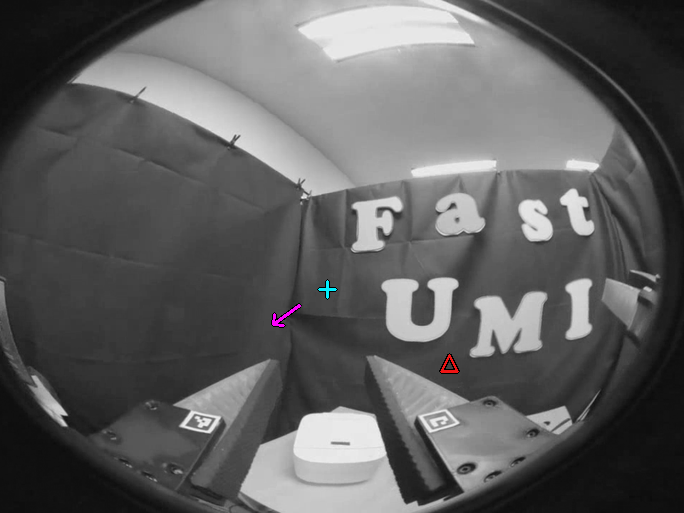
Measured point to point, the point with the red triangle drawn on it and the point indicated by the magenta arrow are 95.6 cm apart.
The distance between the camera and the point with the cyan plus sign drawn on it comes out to 129.8 cm.
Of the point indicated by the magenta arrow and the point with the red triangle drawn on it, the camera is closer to the point with the red triangle drawn on it.
